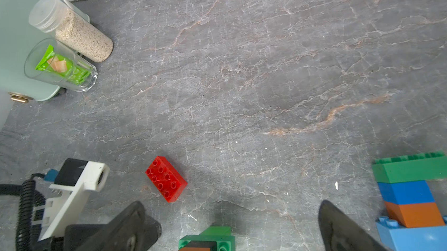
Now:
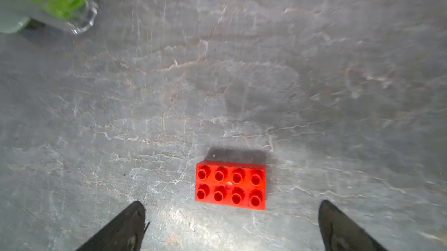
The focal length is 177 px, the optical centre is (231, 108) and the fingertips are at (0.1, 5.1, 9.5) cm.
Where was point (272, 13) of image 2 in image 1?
[185, 54]
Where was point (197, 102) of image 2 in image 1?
[153, 106]
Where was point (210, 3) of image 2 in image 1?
[157, 57]
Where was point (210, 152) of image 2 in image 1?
[162, 130]
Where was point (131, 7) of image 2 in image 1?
[116, 69]
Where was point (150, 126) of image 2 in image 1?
[129, 127]
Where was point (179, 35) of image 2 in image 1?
[142, 76]
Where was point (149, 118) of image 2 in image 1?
[128, 123]
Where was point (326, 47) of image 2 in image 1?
[211, 62]
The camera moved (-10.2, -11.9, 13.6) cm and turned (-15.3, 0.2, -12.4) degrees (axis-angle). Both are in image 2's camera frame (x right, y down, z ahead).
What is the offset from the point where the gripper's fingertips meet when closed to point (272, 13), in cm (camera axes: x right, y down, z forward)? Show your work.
In image 1: (185, 54)
Lens distortion: small
Without the rotation = (185, 54) rotated by (15.3, -0.2, 12.4) degrees = (198, -14)
Shift in x = 198 - 272 = -74 px
Pixels from centre = 198 - 231 = -33 px
Depth = (focal length * move right - pixels from centre * move ahead) / shift = (177 * (-10.2) - (-33) * 13.6) / (-74) = (-1805.4 - (-448.8)) / (-74) = -1356.6 / (-74) = 18.3 cm
Right of the camera ~ 4.2 cm
Down from the camera ~ -9.2 cm
Offset = (right, down, depth) - fingertips = (4.2, -9.2, 18.3) - (0.1, 5.1, 9.5) = (4.1, -14.3, 8.8) cm
Would the fingertips close on that exact spot? no
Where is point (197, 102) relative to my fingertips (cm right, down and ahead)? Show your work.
In image 1: (153, 106)
Lens distortion: small
Without the rotation = (153, 106) rotated by (15.3, -0.2, 12.4) degrees = (156, 40)
Shift in y = 40 - 102 = -62 px
Pixels from centre = 40 - 108 = -68 px
Depth = (focal length * move down - pixels from centre * move ahead) / shift = (177 * (-11.9) - (-68) * 13.6) / (-62) = (-2106.3 - (-924.8)) / (-62) = -1181.5 / (-62) = 19.1 cm
Right of the camera = (x - centre x) * depth / focal length = (197 - 231) * 19.1 / 177 = -3.7 cm
Down from the camera = (y - centre y) * depth / focal length = (102 - 108) * 19.1 / 177 = -0.6 cm
Offset = (right, down, depth) - fingertips = (-3.7, -0.6, 19.1) - (0.1, 5.1, 9.5) = (-3.8, -5.7, 9.6) cm
Would the fingertips close on that exact spot? no
